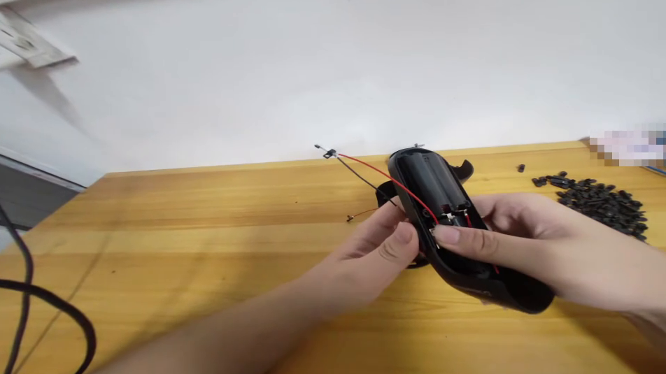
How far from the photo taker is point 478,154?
1.085 feet

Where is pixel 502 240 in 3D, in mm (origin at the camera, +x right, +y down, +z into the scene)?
(89, 38, 102)

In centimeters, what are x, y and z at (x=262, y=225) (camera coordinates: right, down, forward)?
(-9.7, 7.4, 34.7)

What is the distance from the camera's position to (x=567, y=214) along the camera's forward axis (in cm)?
10.3

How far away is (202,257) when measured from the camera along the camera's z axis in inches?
13.38

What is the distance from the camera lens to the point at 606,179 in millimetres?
235

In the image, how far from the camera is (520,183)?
273 mm

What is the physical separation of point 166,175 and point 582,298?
624mm

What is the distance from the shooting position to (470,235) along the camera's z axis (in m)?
0.114

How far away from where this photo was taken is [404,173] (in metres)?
0.143

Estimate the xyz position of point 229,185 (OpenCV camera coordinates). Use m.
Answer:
(-0.177, -0.003, 0.443)

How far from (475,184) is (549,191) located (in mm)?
94

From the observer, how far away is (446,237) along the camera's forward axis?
0.389ft

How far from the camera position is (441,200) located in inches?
5.29
